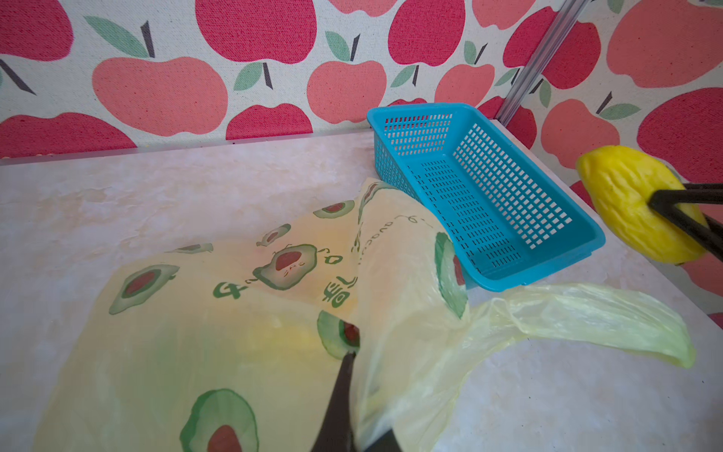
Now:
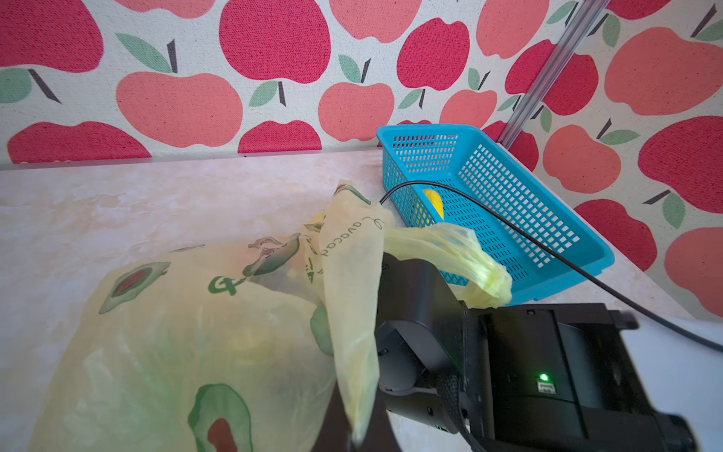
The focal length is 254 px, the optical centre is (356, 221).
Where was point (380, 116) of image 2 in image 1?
[372, 96]
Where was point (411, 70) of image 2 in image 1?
[403, 45]
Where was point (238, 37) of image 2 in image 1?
[216, 15]
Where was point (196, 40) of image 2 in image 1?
[171, 20]
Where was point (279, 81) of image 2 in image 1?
[264, 63]
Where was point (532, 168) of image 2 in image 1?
[530, 146]
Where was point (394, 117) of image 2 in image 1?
[386, 97]
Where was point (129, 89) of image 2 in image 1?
[106, 77]
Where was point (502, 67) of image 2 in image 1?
[500, 39]
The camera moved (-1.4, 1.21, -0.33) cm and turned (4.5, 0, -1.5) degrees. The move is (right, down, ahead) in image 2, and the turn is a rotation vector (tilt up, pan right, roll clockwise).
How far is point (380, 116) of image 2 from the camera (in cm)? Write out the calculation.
In image 1: (372, 96)
Lens distortion: small
Without the rotation = (372, 96) rotated by (-4.5, 0, 1.5) degrees = (374, 120)
Shift in x = 374 - 380 = -6 px, too small to triangulate
Depth by eye ≈ 61.1 cm
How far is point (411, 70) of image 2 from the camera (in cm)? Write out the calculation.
In image 1: (403, 45)
Lens distortion: small, but non-square pixels can throw off triangulation
Depth by eye ≈ 56.2 cm
